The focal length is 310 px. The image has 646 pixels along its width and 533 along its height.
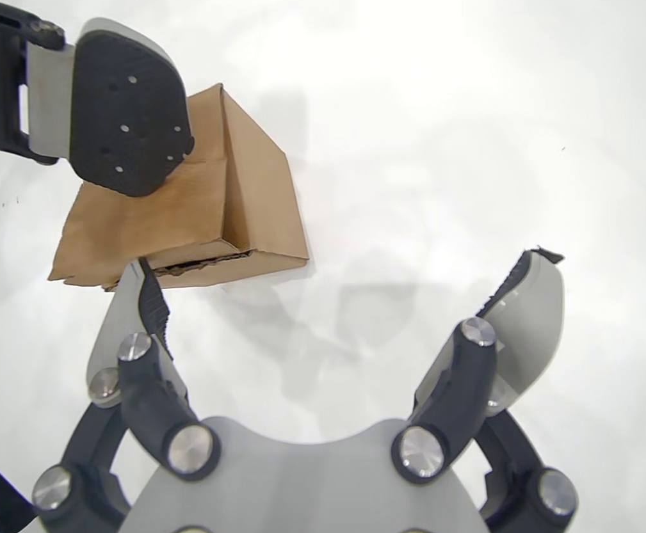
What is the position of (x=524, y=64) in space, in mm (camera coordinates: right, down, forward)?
(126, -125, 180)

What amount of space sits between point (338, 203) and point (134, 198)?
12.0cm

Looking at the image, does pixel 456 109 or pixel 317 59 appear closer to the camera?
pixel 456 109

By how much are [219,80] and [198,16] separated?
6.9cm

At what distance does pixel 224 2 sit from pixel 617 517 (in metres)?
0.440

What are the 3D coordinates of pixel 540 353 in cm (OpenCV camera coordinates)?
(5.9, 2.4, 8.5)

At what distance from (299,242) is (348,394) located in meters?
0.101

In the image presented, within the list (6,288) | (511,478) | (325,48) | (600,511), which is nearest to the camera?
(511,478)

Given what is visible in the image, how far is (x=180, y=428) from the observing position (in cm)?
6.5

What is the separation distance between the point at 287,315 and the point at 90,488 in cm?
14.8

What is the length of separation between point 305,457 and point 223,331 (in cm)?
17.4

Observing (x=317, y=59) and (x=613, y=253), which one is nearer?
(x=613, y=253)

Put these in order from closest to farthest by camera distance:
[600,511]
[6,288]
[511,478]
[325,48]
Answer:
[511,478] < [600,511] < [325,48] < [6,288]

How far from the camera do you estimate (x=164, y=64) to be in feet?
0.320

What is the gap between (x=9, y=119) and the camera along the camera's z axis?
0.097 metres

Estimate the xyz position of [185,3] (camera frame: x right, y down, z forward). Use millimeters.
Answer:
(-122, -230, 245)

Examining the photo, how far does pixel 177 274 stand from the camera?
0.478 feet

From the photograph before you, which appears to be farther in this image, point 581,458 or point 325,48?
point 325,48

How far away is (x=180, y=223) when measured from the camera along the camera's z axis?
0.124 metres

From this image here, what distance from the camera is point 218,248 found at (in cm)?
12.7

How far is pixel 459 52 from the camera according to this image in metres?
0.190

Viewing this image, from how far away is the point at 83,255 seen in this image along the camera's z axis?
0.427 ft

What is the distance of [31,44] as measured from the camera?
8.2 cm
